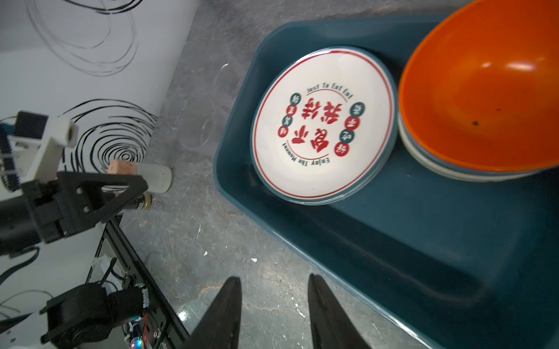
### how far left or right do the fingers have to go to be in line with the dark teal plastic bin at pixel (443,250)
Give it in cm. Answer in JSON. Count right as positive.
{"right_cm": 17.6}

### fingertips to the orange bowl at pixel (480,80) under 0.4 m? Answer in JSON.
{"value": true}

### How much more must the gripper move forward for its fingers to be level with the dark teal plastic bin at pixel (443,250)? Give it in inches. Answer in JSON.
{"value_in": 3.2}

